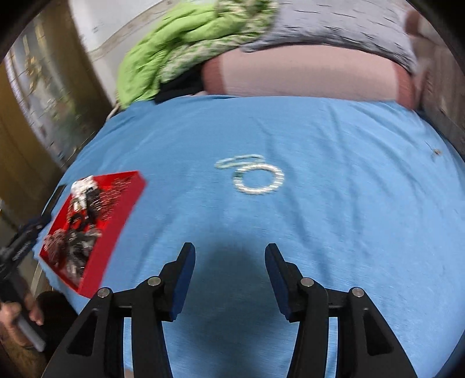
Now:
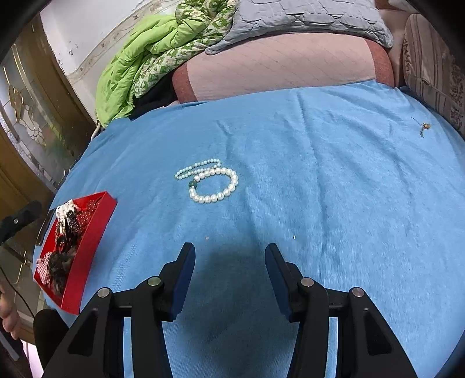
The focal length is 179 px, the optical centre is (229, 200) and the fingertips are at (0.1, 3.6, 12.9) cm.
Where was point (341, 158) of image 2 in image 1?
[369, 171]
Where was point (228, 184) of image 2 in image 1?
[273, 180]
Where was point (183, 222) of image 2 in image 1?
[229, 210]
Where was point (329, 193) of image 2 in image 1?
[360, 199]
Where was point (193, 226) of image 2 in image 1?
[242, 215]
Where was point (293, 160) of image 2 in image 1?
[329, 167]
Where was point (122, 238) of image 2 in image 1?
[156, 221]
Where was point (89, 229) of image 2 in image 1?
[116, 208]
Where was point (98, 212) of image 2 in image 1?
[127, 192]
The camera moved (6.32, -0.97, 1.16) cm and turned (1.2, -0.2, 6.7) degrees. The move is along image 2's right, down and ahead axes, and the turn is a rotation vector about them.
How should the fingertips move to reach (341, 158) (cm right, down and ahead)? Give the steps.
Match in image 1: (369, 171)
Lens distortion: too large to triangulate
Estimated depth: about 20.8 cm
Right of the camera: about 15.7 cm
Down from the camera: about -5.9 cm
Offset = (right, down, depth) - fingertips = (15.7, -5.9, 20.8) - (0.1, 3.6, 12.9) = (15.6, -9.5, 7.9) cm
Would the fingertips close on that exact spot? no
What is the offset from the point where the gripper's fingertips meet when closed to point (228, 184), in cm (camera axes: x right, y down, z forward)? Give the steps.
Match in image 1: (273, 180)
Lens distortion: small
Corrected for the turn = (273, 180) rotated by (-1.2, 0.2, -6.7) degrees = (271, 179)
Parallax in x = 271 - 228 = 43 px
Pixels from centre = 271 - 229 = 42 px
Depth = (focal length * move right - pixels from centre * move ahead) / parallax = (179 * 6.32 - 42 * 1.16) / 43 = (1131.28 - 48.72) / 43 = 1082.56 / 43 = 25.2 cm
Right of the camera = (x - centre x) * depth / focal length = (228 - 229) * 25.2 / 179 = -0.1 cm
Down from the camera = (y - centre y) * depth / focal length = (184 - 200) * 25.2 / 179 = -2.3 cm
Offset = (right, down, depth) - fingertips = (-0.1, -2.3, 25.2) - (0.1, 3.6, 12.9) = (-0.2, -5.9, 12.3) cm
Would the fingertips close on that exact spot? no
